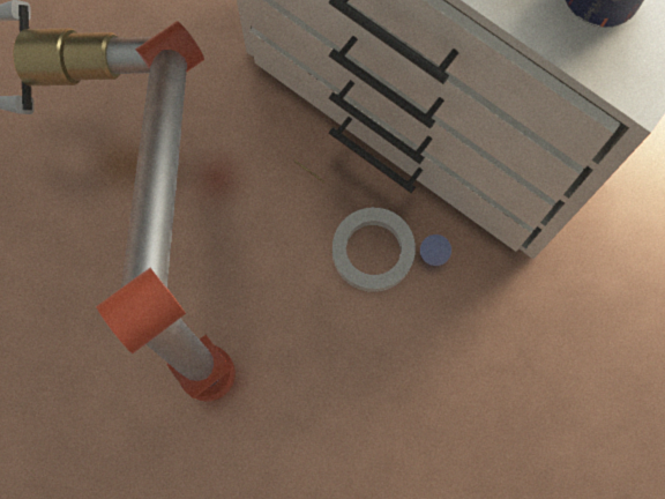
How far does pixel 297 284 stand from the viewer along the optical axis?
54.17 inches

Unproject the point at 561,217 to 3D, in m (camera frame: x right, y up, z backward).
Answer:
(0.274, 0.038, -1.183)

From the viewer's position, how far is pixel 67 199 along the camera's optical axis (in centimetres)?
140.2

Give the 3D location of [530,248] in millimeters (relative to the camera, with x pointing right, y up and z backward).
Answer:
(270, 1, -1356)

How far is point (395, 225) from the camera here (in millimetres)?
1370

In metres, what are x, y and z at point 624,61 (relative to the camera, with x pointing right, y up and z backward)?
(0.263, 0.169, -0.886)

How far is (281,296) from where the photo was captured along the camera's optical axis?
137.2 centimetres

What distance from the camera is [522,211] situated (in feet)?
4.00

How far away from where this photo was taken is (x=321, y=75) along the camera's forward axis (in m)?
1.28

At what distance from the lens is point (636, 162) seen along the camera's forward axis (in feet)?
4.65

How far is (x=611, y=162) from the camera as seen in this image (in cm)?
97.2

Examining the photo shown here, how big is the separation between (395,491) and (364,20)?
2.112 feet

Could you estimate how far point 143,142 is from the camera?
1.05 metres

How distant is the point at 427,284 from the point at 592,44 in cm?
55.0

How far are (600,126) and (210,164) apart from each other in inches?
26.07
